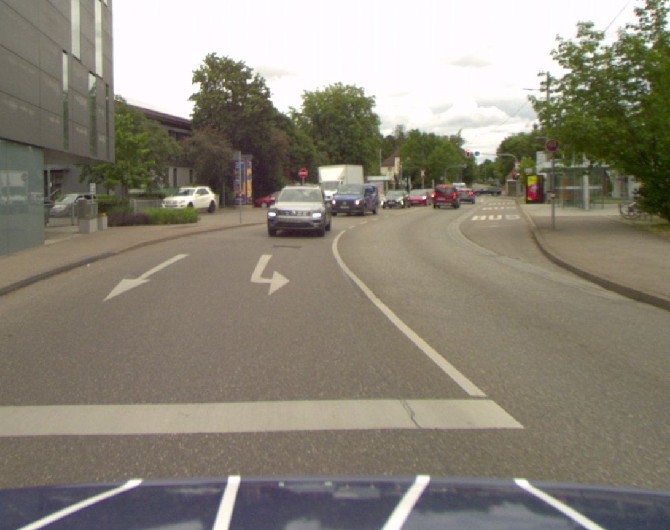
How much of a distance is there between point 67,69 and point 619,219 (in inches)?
838

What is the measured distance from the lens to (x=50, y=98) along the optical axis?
14470 mm

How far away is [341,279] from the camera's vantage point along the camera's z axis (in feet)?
34.0

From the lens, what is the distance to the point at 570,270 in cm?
1184

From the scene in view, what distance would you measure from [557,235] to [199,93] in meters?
36.4

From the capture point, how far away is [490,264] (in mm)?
13245

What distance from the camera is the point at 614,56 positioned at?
19484 millimetres

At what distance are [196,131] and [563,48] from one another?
1295 inches

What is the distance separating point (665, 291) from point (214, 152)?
112ft

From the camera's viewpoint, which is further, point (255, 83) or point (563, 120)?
point (255, 83)

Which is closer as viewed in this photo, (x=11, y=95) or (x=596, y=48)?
(x=11, y=95)

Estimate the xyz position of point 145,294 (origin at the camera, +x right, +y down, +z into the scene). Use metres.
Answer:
(-3.06, 0.48, 8.59)

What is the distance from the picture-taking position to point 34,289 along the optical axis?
8.66m

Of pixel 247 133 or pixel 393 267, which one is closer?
pixel 393 267

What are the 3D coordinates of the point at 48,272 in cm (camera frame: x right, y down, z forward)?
(-566, 17, 1023)

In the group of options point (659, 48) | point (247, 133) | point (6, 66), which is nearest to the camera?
point (6, 66)

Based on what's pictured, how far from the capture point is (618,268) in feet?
39.1

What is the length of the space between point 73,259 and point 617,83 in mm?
15498

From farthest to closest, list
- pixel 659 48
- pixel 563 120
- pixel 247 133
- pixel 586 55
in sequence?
1. pixel 247 133
2. pixel 563 120
3. pixel 586 55
4. pixel 659 48

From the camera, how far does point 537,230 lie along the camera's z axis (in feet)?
67.5

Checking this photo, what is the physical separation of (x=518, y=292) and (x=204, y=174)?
35.9 metres

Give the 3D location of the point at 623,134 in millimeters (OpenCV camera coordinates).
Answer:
(7965, -3820, 17419)

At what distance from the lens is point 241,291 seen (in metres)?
9.13
